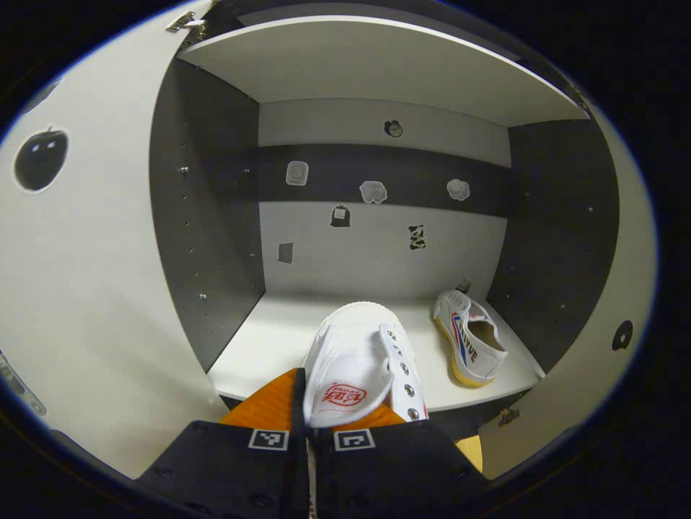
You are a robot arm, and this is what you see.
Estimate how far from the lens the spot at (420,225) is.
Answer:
39.3 centimeters
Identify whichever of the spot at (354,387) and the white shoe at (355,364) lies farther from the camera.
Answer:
the white shoe at (355,364)
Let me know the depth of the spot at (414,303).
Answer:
44.2 centimeters
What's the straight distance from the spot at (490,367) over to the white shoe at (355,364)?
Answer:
20.3 centimeters
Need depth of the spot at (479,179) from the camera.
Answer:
35.7 centimeters
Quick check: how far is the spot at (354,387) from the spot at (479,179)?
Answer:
43.0 centimeters
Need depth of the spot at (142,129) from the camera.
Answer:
8.5 centimeters
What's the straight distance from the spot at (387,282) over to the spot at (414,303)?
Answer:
7.8 centimeters
